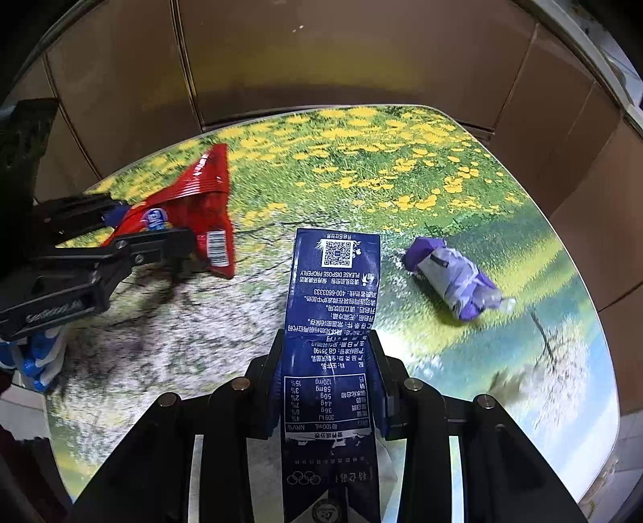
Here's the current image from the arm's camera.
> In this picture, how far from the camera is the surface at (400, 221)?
19.0 centimeters, roughly.
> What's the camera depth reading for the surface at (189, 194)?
The depth is 12.0 centimeters.
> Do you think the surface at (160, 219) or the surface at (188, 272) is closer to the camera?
The surface at (160, 219) is in front.
